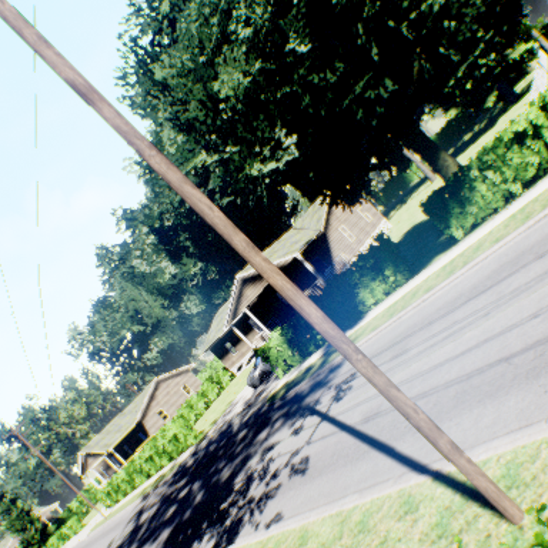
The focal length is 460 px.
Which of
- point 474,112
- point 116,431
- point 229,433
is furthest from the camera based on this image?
point 116,431

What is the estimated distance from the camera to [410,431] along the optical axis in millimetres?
8717

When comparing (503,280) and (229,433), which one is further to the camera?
(229,433)

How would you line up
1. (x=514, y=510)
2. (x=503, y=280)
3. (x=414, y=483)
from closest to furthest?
(x=514, y=510)
(x=414, y=483)
(x=503, y=280)

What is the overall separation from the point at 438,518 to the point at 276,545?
4323mm

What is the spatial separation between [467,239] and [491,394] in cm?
1062

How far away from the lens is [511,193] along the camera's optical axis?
1667 cm

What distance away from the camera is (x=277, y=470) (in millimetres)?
12982

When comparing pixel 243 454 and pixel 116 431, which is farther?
pixel 116 431

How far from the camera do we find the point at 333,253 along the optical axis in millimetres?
37874

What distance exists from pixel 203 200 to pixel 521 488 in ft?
16.2

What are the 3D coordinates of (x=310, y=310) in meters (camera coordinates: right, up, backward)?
(0.38, -0.42, -4.95)

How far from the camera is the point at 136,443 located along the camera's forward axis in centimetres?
5482

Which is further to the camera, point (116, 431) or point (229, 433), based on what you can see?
point (116, 431)

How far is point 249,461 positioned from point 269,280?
43.6 feet

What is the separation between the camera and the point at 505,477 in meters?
5.60

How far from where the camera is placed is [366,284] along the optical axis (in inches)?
795

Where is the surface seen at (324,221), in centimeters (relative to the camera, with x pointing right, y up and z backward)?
(409, 408, -3849)

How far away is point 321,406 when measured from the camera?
14780mm

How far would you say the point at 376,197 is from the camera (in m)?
76.6

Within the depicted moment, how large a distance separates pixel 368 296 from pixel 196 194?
16547 mm

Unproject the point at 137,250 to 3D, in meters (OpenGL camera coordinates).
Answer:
(-19.26, 3.01, -64.05)

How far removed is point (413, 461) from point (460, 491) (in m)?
1.78
